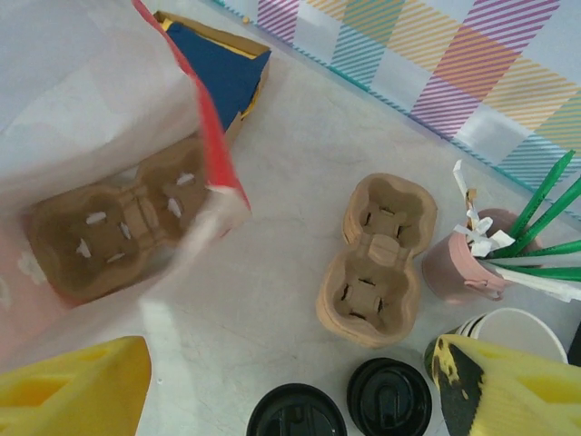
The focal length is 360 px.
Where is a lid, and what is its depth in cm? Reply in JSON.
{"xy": [295, 409], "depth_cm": 30.6}
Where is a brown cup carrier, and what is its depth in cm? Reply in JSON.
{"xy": [368, 302], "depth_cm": 43.8}
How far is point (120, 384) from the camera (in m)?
0.078
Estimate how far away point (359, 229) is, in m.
0.434
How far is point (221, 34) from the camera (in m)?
0.597
